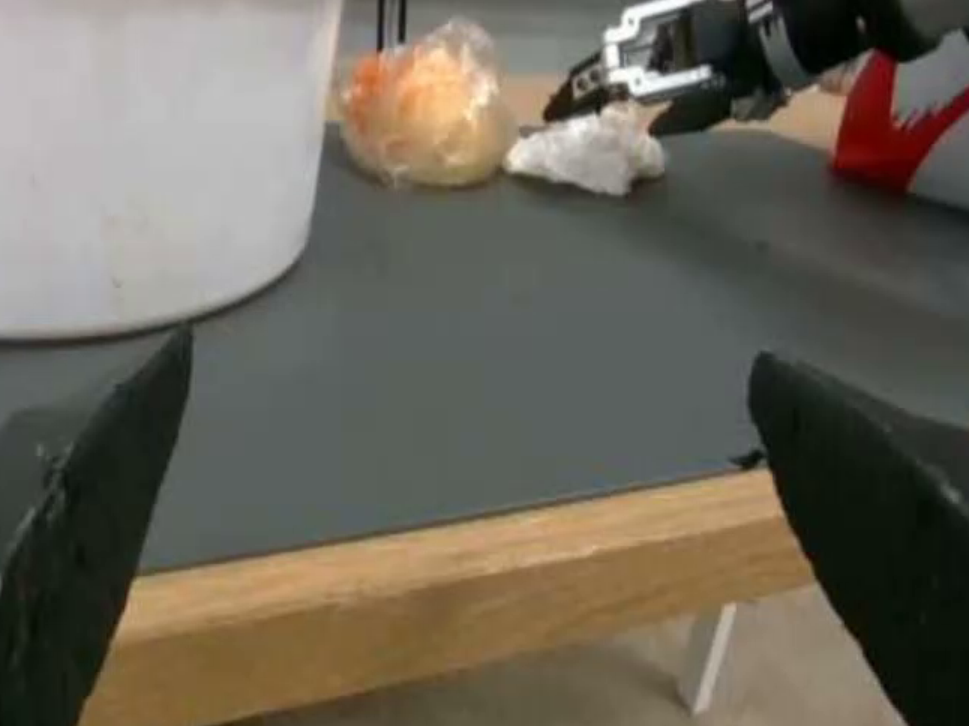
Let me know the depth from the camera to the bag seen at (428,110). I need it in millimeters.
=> Approx. 392 millimeters.
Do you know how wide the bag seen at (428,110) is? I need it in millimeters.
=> Approx. 93 millimeters.
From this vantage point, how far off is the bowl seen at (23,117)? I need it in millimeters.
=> Approx. 193 millimeters.
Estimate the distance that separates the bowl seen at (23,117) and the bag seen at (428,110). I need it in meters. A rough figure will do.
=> Approx. 0.24 meters.
